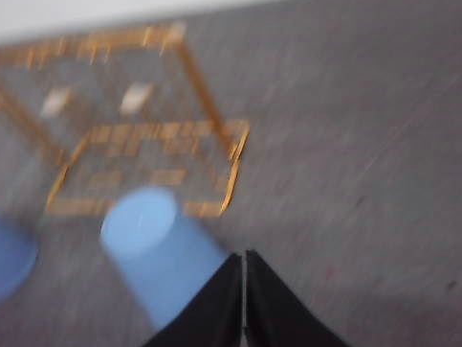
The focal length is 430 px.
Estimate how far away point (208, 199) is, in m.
0.456
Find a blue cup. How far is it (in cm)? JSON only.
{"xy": [163, 253], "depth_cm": 29.8}
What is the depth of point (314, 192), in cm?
42.6
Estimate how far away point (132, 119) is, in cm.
59.5
